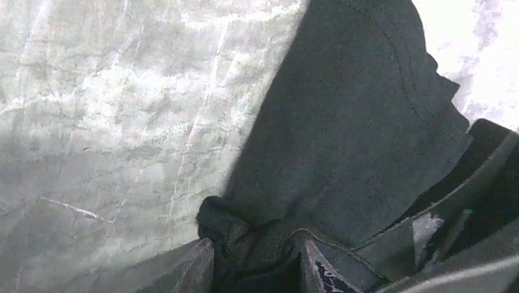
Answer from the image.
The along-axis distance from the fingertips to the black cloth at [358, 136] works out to 5.1 cm.
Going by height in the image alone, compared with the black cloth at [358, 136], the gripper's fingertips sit lower.
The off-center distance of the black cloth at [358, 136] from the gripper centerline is 4.1 cm right.
